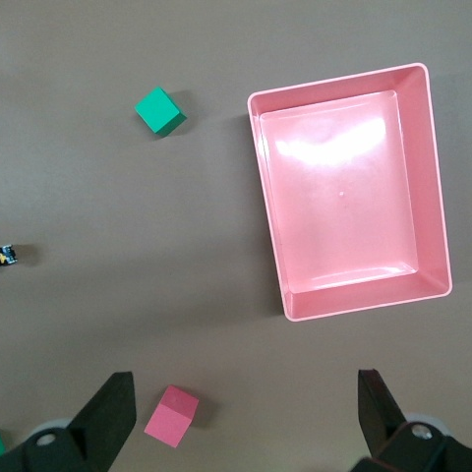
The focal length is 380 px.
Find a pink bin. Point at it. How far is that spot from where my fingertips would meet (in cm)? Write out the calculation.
Where the fingertips would meet: pixel (246, 376), depth ≈ 16.4 cm
Pink bin: pixel (346, 152), depth ≈ 60.5 cm
Forward = object depth - fingertip depth = 60.5 - 16.4 = 44.1 cm
Right of the fingertips ≈ 13.0 cm
Down from the fingertips ≈ -19.4 cm
Total distance = √(forward² + right² + down²) = √(44.1² + 13.0² + (-19.4)²) = 49.9 cm
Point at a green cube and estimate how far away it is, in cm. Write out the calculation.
Location: (156, 108)
Edge pixels: (146, 124), (173, 101)
Apparent size = √((173 - 146)² + (124 - 101)²) = 35 px
Real size ≈ 5.3 cm
Distance = focal length · real size / apparent size = 380 · 5.3 / 35 = 57.5 cm
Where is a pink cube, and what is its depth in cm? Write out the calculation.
Location: (174, 413)
Edge pixels: (156, 407), (189, 425)
Apparent size = √((189 - 156)² + (425 - 407)²) = 38 px
Real size ≈ 6.1 cm
Distance = focal length · real size / apparent size = 380 · 6.1 / 38 = 61.0 cm
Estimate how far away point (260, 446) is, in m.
0.689
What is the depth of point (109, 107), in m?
0.602
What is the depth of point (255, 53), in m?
0.585
